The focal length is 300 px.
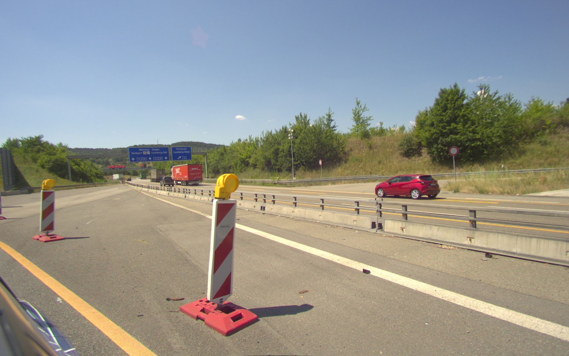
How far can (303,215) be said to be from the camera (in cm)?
1031

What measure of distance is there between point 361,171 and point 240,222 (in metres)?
34.2

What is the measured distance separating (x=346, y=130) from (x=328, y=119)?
19.6ft

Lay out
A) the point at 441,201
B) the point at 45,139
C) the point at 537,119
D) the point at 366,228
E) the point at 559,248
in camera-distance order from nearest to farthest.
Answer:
1. the point at 559,248
2. the point at 366,228
3. the point at 441,201
4. the point at 537,119
5. the point at 45,139

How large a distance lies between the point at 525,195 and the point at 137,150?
7442 cm

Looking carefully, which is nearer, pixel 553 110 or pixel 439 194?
pixel 439 194

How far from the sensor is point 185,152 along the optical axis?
78.0m

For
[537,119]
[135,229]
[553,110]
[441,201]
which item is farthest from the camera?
[553,110]

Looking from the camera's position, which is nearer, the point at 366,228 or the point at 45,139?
the point at 366,228

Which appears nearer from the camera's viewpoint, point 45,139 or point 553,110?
point 553,110

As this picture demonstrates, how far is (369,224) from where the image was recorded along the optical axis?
25.8ft

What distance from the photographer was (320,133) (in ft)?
150

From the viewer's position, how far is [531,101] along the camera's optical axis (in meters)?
34.5

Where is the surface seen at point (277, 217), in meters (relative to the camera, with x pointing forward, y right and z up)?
(11.61, -0.11, -1.55)

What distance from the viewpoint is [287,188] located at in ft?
134

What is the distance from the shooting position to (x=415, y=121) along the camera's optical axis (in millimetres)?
42046

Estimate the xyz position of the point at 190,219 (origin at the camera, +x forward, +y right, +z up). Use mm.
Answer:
(12222, -3721, -1685)

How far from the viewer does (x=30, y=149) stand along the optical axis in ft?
241

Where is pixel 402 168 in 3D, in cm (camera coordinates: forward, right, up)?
(3976, 1641, 104)

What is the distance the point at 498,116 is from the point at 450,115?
5.01 metres

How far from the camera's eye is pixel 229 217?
483 inches

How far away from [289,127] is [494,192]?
36516 mm

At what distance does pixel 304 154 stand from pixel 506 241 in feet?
131
